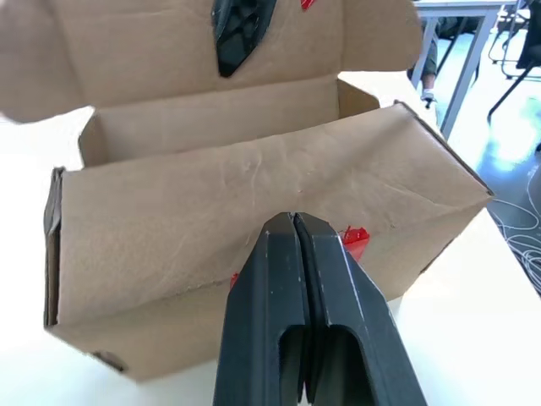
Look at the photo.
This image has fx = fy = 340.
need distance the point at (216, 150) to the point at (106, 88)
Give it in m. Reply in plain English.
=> The distance of the point at (216, 150) from the point at (106, 88) is about 0.105 m.
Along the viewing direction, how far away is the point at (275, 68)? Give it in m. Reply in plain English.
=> The picture puts the point at (275, 68) at a depth of 0.195 m.
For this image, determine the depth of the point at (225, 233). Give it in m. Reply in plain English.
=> The camera sees the point at (225, 233) at a depth of 0.106 m.
